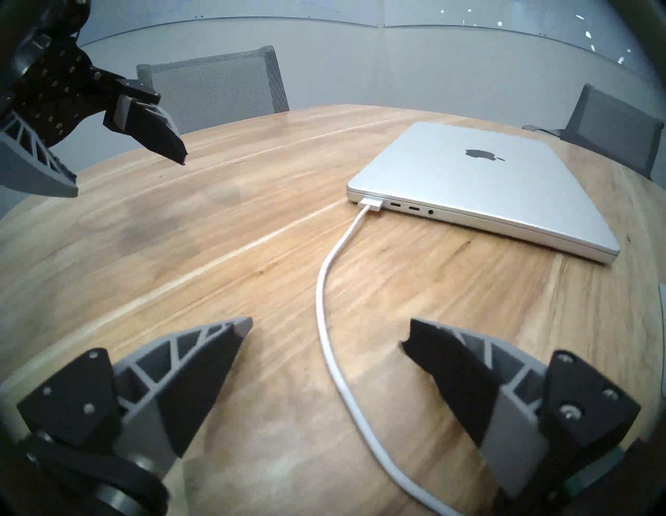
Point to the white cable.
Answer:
[320,289]

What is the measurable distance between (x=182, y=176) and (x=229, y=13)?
1769 mm

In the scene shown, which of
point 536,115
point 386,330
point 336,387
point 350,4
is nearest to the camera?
point 336,387

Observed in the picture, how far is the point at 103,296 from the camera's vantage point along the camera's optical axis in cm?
14.2

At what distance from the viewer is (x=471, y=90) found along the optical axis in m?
1.856

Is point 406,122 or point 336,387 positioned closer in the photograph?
point 336,387

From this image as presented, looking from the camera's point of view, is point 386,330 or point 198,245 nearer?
point 386,330

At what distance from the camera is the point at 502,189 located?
0.203 meters

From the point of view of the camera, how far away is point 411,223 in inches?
7.69

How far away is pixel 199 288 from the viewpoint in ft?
0.481

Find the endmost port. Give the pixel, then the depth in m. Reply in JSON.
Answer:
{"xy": [371, 202], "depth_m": 0.199}

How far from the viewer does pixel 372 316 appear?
0.418 ft

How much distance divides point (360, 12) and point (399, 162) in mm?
2579

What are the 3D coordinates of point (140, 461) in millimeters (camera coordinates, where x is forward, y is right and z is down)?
(43, -42, 47)

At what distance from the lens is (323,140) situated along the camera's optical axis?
39.9cm

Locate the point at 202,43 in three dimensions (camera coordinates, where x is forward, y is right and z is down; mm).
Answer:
(1299, -769, -1259)

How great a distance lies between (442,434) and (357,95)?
8.850 ft

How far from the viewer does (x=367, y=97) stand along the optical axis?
7.812ft

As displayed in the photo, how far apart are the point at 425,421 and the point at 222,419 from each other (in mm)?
78
